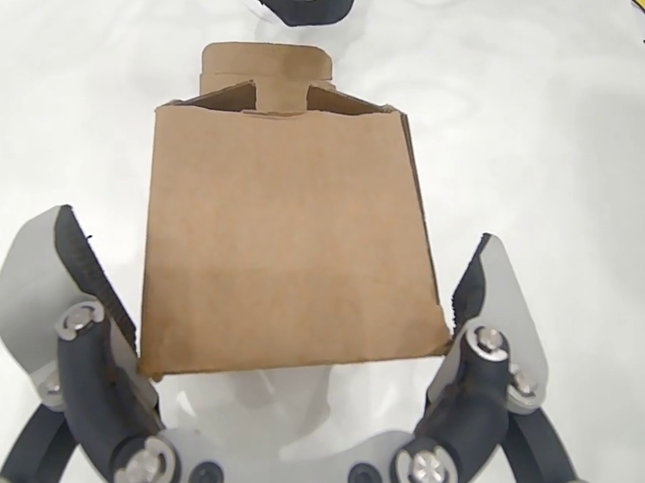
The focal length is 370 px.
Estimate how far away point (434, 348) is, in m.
0.10
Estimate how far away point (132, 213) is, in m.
0.18
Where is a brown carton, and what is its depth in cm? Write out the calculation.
Position in the image: (290, 244)
Opposite edges: (148, 213), (418, 193)
Apparent size = sqrt((418 - 148)^2 + (213 - 193)^2) = 271 px
True size ≈ 8.0 cm
Depth = focal length * true size / apparent size = 370 * 8.0 / 271 = 10.9 cm
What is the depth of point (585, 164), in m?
0.23
